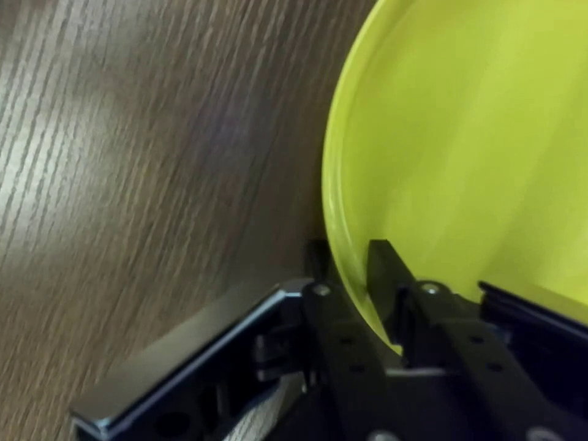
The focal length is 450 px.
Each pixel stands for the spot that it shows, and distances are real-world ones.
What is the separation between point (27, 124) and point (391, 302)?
0.13m

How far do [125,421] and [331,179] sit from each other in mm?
103

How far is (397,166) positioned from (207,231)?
0.245ft

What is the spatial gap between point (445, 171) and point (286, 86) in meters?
0.07

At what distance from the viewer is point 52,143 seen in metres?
0.14

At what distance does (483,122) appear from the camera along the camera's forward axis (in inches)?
6.69

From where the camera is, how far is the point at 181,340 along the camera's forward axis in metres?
0.10

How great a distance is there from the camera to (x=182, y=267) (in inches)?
6.53

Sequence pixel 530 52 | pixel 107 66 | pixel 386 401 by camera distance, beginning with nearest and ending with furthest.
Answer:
pixel 386 401
pixel 107 66
pixel 530 52

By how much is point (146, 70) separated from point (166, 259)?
6.6 cm

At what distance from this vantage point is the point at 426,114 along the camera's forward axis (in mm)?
166

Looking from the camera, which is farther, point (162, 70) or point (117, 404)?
point (162, 70)

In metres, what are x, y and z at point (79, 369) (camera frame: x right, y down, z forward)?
(-0.081, 0.056, 0.167)

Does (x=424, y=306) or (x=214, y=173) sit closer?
(x=424, y=306)

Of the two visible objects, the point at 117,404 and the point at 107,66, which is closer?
the point at 117,404

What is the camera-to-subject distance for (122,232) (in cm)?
15.8

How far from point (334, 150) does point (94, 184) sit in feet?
0.27

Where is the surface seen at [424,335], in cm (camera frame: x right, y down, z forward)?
(3.2, 2.9, 11.2)

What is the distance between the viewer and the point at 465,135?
17.0cm

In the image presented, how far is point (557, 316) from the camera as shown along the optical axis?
11.1 centimetres

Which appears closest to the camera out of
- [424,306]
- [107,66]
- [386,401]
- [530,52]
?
[386,401]

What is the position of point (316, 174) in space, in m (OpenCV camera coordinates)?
(0.008, -0.017, 0.167)

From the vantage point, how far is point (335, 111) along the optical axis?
0.505 feet
